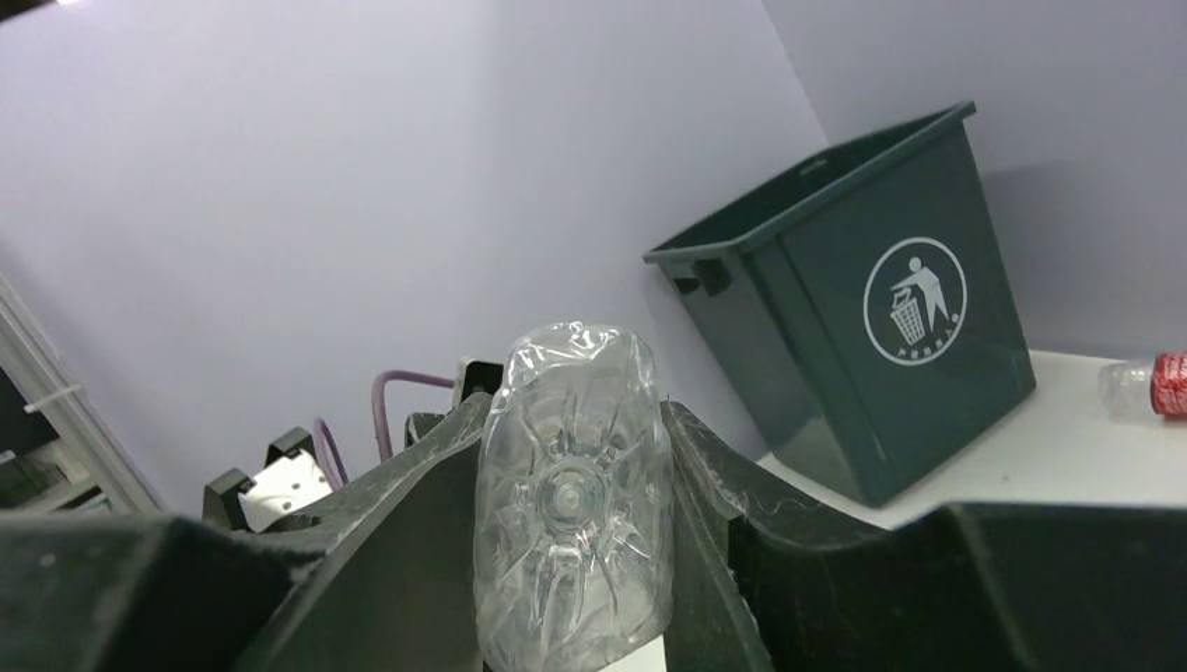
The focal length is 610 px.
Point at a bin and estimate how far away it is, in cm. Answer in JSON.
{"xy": [839, 273], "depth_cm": 58.7}
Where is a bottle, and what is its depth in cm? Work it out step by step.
Pixel: (1144, 385)
Endpoints: (1142, 361), (1142, 415)
Size in the image = 415 - 361 = 54 px
Real size: about 5.1 cm
Depth = focal length * real size / size in the image = 610 * 5.1 / 54 = 57.6 cm
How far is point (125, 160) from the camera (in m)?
0.685
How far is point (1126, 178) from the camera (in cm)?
57.8
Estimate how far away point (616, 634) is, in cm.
11.2
